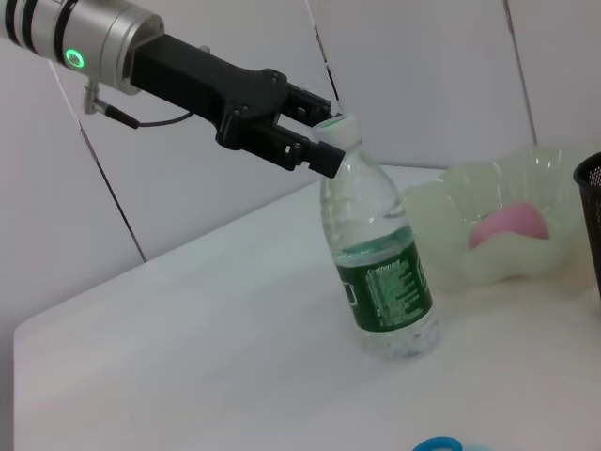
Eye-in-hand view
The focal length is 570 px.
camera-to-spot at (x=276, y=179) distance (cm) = 96.2
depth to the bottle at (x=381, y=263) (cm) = 38.5
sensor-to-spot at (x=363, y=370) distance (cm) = 41.7
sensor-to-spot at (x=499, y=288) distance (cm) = 46.1
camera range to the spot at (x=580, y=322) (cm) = 38.7
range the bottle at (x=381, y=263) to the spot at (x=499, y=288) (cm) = 13.1
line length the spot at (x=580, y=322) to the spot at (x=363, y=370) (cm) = 15.1
